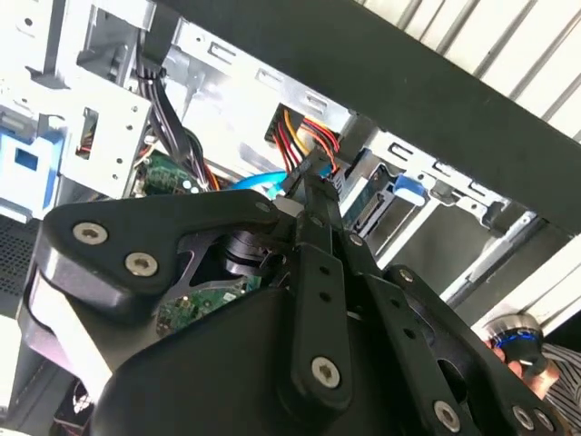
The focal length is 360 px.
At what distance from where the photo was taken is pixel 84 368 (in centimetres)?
6.3

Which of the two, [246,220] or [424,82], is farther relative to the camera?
[424,82]

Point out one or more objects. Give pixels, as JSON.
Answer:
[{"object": "black power connector", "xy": [310, 163]}]

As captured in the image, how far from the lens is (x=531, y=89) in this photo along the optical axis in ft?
1.034

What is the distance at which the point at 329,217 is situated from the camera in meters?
0.140

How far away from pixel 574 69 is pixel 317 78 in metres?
0.290

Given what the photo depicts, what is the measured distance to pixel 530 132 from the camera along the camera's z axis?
0.156 meters

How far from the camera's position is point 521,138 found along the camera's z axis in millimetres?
158

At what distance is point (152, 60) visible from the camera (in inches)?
6.02

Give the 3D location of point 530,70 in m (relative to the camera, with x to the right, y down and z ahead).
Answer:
(0.209, -0.126, 0.307)

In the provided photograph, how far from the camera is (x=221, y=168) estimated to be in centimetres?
36.3

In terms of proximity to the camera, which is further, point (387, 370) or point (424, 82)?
point (424, 82)

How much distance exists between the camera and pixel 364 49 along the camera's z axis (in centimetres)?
14.2

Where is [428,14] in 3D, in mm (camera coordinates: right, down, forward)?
(114, -164, 289)

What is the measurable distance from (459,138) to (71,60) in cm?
17.8

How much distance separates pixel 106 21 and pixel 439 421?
0.197 metres

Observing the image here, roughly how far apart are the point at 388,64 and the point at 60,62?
0.146 m
